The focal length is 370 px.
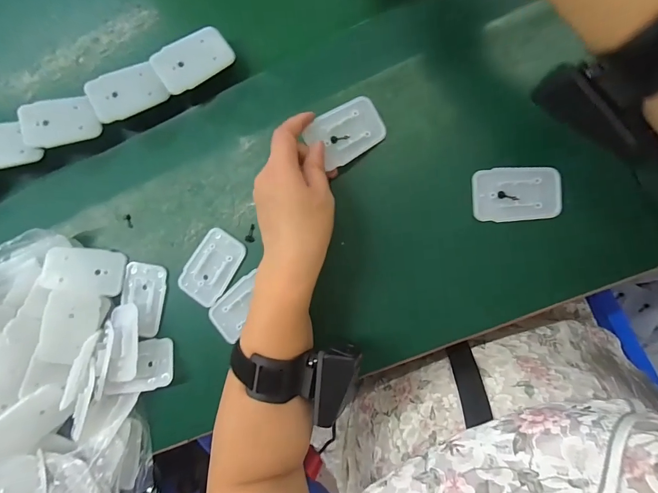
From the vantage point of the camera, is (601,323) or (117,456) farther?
(601,323)

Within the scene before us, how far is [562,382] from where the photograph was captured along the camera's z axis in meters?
0.323

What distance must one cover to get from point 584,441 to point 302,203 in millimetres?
225

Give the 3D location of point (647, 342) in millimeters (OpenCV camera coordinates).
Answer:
(483, 146, 555)

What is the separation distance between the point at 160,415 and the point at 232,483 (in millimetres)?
114

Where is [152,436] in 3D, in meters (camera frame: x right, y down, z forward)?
(-0.171, 0.184, 0.354)

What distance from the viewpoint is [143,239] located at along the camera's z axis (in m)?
0.363

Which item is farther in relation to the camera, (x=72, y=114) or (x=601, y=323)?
(x=601, y=323)

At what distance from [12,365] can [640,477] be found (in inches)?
18.27

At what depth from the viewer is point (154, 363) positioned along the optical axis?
0.347 meters

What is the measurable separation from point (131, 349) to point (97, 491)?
129mm

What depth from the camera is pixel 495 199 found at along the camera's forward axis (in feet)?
1.037

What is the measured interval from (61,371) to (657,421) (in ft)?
1.480

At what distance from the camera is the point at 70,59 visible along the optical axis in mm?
714

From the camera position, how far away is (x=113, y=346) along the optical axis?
0.332 m

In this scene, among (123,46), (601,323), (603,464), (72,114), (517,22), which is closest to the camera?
(603,464)

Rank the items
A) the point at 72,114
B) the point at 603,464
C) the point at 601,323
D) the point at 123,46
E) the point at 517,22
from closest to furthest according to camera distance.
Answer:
the point at 603,464, the point at 517,22, the point at 72,114, the point at 601,323, the point at 123,46

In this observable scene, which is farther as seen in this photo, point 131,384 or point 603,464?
point 131,384

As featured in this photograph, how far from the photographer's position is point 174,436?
14.14 inches

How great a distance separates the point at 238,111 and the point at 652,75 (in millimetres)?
304

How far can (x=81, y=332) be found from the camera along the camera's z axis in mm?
339

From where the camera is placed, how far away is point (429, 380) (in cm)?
36.3

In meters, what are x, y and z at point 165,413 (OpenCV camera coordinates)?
(-0.158, 0.161, 0.354)
